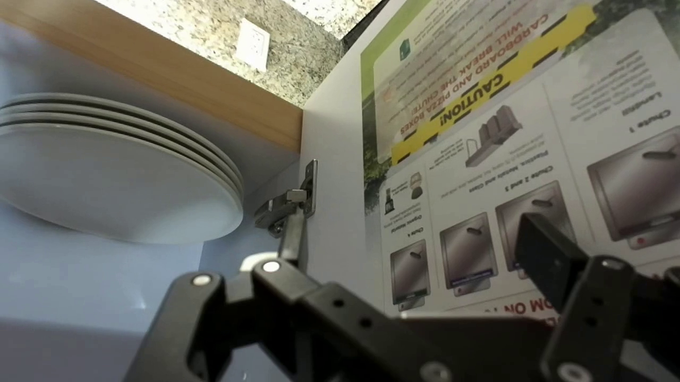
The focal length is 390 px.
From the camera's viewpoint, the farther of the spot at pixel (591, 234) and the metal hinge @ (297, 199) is the metal hinge @ (297, 199).
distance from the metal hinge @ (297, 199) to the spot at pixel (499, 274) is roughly 25.2cm
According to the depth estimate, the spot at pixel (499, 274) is 19.1cm from the camera.
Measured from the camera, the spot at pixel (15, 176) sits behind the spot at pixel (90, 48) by 6.2cm.
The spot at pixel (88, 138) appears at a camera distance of 34.1cm.
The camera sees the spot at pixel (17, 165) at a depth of 37.4cm.
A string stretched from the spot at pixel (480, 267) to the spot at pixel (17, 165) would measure 42.4cm.
